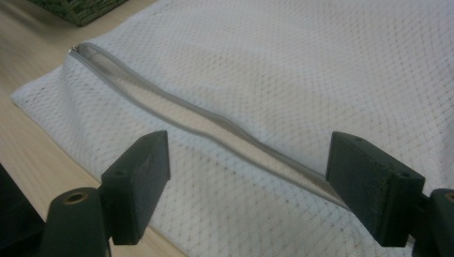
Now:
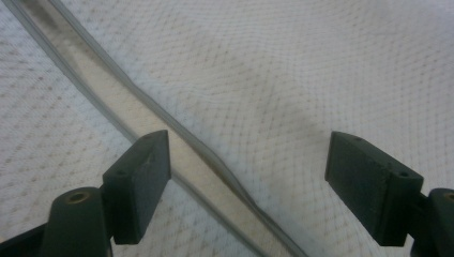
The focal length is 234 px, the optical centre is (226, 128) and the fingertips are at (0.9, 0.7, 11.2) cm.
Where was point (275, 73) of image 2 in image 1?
[262, 63]
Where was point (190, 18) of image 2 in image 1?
[192, 45]
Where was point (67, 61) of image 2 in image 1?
[121, 89]
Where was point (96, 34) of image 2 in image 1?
[136, 68]
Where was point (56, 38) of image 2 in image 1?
[112, 78]
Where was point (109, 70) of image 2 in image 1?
[147, 87]
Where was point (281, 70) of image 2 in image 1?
[267, 60]
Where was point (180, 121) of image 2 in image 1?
[198, 105]
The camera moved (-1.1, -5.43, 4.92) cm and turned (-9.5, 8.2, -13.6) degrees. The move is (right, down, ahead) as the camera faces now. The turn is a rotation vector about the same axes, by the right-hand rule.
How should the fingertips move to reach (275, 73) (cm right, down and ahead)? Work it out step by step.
In image 1: (262, 63)
Lens distortion: small
With the camera's turn undone = (262, 63) rotated by (9.5, -8.2, 13.6) degrees = (249, 28)
Disparity in y = 28 - 73 = -45 px
Pixels from centre = 28 - 128 = -100 px
Depth = (focal length · move down - pixels from centre · move ahead) / disparity = (234 · (-5.43) - (-100) · 4.92) / (-45) = (-1270.62 - (-492)) / (-45) = -778.62 / (-45) = 17.3 cm
Right of the camera = (x - centre x) · depth / focal length = (275 - 226) · 17.3 / 234 = 3.6 cm
Down from the camera = (y - centre y) · depth / focal length = (73 - 128) · 17.3 / 234 = -4.1 cm
From the fingertips = (right, down, depth) - fingertips = (3.6, -4.1, 17.3) - (0.9, 0.7, 11.2) = (2.7, -4.8, 6.1) cm
Between the fingers? no
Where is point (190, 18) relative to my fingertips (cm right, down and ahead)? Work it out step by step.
In image 1: (192, 45)
Lens distortion: small
With the camera's turn undone = (192, 45) rotated by (9.5, -8.2, 13.6) degrees = (181, -15)
Disparity in y = -15 - 18 = -33 px
Pixels from centre = -15 - 128 = -143 px
Depth = (focal length · move down - pixels from centre · move ahead) / disparity = (234 · (-5.43) - (-143) · 4.92) / (-33) = (-1270.62 - (-703.56)) / (-33) = -567.06 / (-33) = 17.2 cm
Right of the camera = (x - centre x) · depth / focal length = (190 - 226) · 17.2 / 234 = -2.6 cm
Down from the camera = (y - centre y) · depth / focal length = (18 - 128) · 17.2 / 234 = -8.1 cm
From the fingertips = (right, down, depth) - fingertips = (-2.6, -8.1, 17.2) - (0.9, 0.7, 11.2) = (-3.5, -8.8, 6.0) cm
Between the fingers? no
